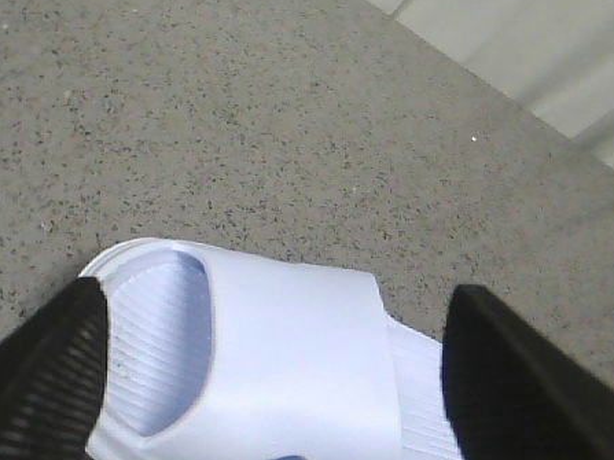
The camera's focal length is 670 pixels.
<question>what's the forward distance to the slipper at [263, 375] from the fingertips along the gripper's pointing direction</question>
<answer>98 mm</answer>
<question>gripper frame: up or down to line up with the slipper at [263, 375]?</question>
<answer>down</answer>
